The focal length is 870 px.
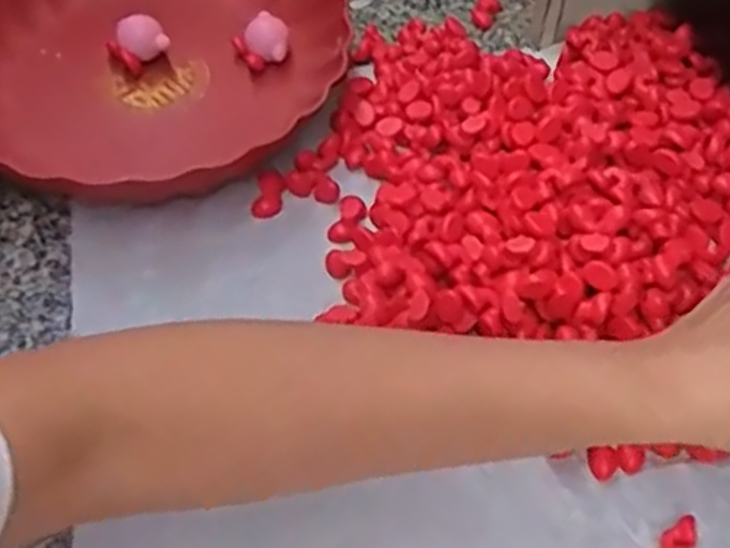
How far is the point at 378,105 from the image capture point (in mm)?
524

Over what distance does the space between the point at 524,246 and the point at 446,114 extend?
0.117 meters

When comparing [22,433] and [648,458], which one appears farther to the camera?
[648,458]

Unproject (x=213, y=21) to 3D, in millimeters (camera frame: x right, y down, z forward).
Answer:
(-108, -183, 614)

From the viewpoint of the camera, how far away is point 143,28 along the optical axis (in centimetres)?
54.1

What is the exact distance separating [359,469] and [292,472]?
0.97 inches

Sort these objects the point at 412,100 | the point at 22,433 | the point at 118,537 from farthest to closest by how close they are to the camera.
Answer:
the point at 412,100 > the point at 118,537 > the point at 22,433

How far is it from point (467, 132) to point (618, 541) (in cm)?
22.5

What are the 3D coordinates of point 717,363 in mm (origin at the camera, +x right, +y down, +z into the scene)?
(125, 31, 307)

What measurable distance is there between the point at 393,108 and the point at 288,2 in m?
0.140

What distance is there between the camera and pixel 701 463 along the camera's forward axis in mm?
415

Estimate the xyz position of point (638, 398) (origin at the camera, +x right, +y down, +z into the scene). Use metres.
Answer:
(0.096, 0.042, 0.305)

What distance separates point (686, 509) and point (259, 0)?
42.3 cm

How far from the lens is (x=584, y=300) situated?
0.430 metres

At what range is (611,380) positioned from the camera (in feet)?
1.000

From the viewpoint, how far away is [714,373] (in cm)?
30.7

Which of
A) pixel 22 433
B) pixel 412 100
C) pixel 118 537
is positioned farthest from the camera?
pixel 412 100

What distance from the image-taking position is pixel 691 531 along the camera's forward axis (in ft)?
1.284

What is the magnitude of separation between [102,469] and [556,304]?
0.223m

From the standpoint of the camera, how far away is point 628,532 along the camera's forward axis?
0.397 metres

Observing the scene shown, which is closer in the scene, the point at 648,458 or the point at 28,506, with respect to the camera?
the point at 28,506

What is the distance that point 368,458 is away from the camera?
32.8 centimetres
